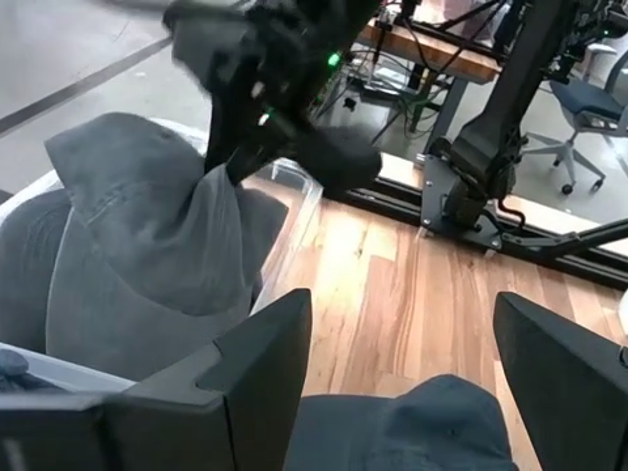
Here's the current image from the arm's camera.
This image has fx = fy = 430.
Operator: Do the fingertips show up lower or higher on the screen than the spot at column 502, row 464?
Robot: Higher
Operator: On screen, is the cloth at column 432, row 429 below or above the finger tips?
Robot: Below
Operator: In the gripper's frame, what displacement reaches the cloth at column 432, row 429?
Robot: Right 3.7 centimeters / down 20.6 centimeters / forward 17.2 centimeters
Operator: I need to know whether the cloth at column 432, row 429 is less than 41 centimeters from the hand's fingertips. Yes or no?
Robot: Yes
